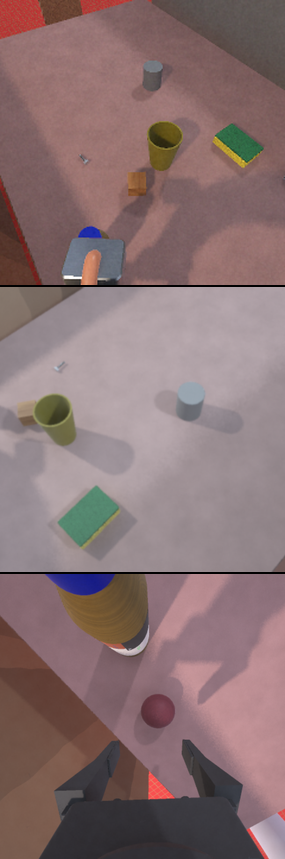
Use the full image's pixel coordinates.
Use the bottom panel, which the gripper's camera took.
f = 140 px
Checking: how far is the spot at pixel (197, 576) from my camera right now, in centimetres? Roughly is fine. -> 15 cm from the camera.
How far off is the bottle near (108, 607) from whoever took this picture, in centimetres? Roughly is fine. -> 7 cm from the camera.
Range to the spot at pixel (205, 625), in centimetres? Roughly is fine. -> 16 cm from the camera.
